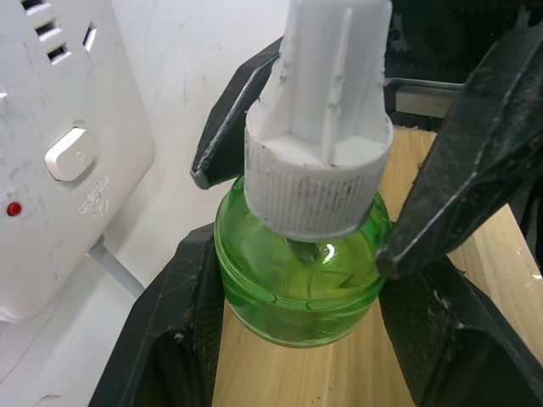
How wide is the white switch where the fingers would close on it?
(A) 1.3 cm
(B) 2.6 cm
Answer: (A)
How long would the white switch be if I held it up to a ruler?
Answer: 1.9 cm
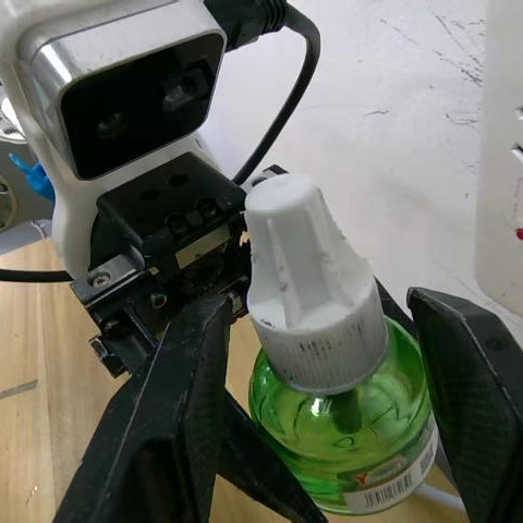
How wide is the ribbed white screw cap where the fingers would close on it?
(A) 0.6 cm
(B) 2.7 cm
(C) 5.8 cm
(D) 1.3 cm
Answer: (B)
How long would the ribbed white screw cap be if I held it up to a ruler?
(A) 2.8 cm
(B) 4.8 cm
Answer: (B)
